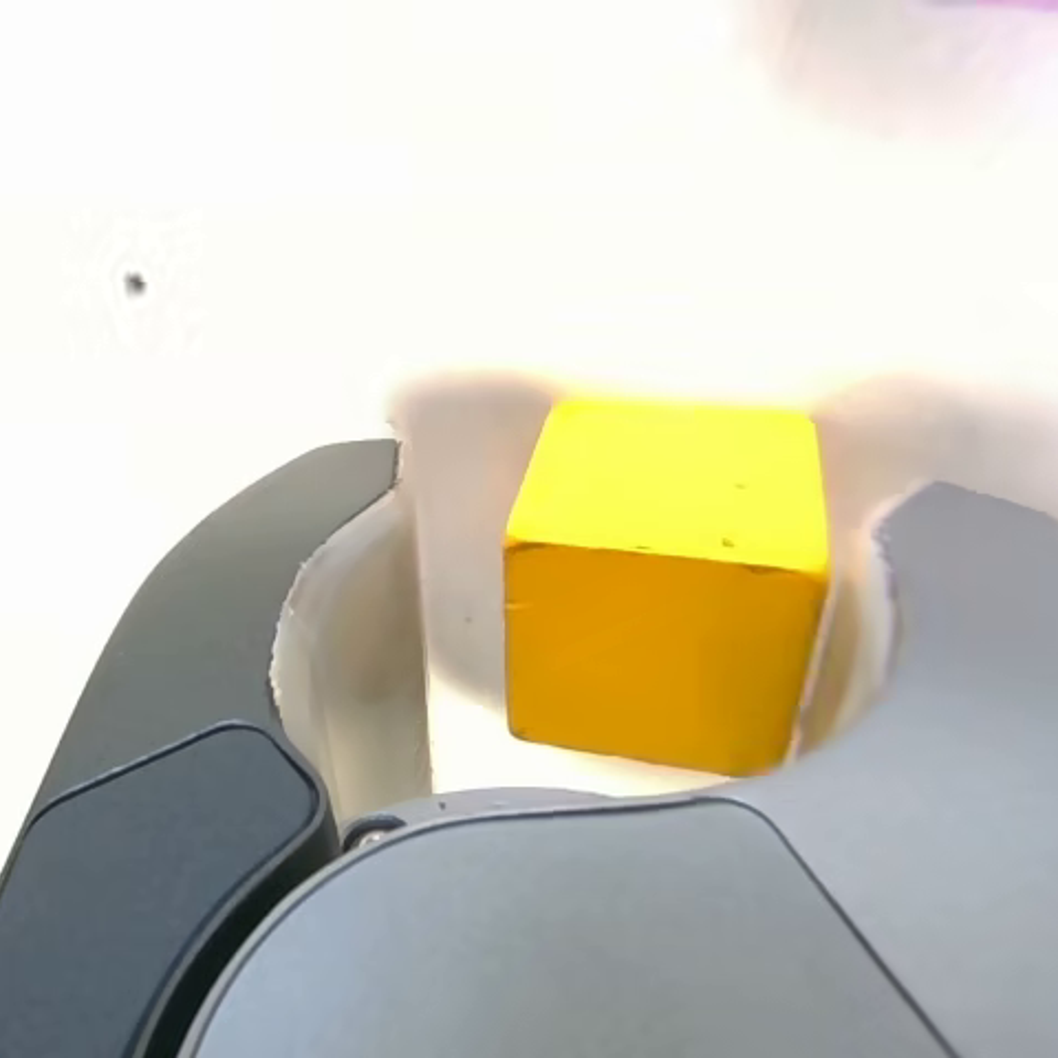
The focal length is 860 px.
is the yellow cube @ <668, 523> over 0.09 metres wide no
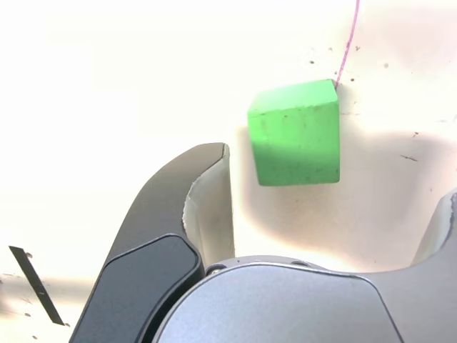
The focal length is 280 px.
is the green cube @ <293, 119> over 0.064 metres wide no
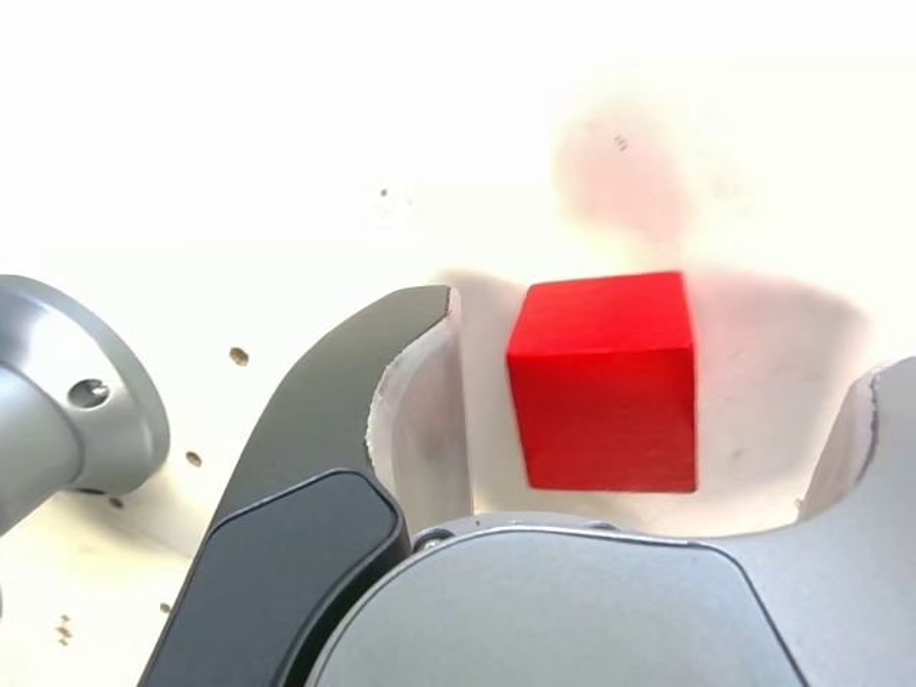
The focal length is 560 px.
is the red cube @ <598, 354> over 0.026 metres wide yes
